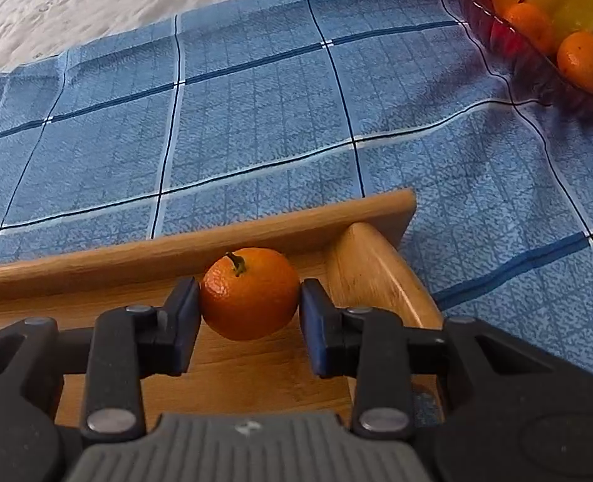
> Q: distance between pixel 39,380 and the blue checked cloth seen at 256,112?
~23 centimetres.
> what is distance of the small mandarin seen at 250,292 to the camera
~13 centimetres.
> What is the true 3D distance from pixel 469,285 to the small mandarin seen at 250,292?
~10 centimetres.
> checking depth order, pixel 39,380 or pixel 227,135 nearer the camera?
Pixel 39,380.
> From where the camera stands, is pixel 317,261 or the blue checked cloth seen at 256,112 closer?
Pixel 317,261.
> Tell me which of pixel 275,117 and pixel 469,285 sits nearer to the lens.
Pixel 469,285.
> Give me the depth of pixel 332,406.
~16 centimetres.
